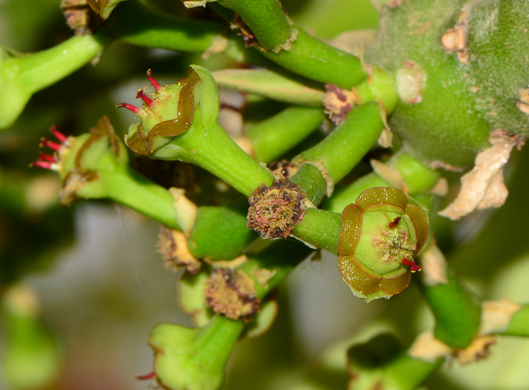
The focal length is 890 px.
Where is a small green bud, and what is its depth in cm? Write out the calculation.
Position in the image: (192, 130)
Edge pixels: (139, 90), (269, 184)
Apparent size = √((269 − 139)² + (184 − 90)²) = 160 px
Physical size ≈ 1.0 cm
Depth = focal length × physical size ÷ apparent size = 890 × 1.0 ÷ 160 = 5.6 cm
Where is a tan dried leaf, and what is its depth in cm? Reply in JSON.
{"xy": [484, 179], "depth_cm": 6.4}
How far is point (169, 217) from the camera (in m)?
0.07
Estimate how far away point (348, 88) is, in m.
0.07
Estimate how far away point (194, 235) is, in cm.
6.5
